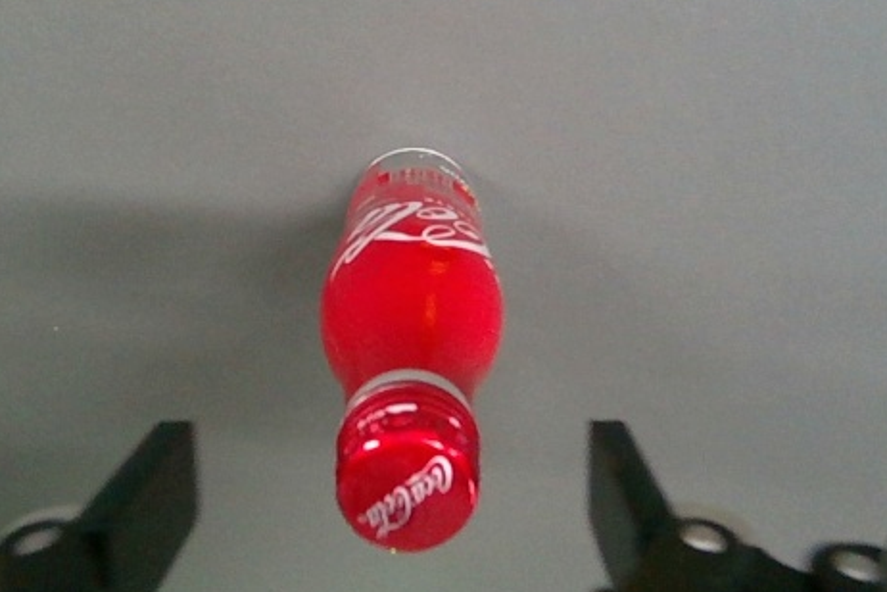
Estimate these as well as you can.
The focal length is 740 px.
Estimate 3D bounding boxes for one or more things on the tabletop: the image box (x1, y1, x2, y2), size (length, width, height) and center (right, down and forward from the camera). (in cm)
1. red coca-cola bottle: [321, 148, 503, 552], [4.4, 3.8, 18.7], [-1.0, -0.9, 22.0] cm

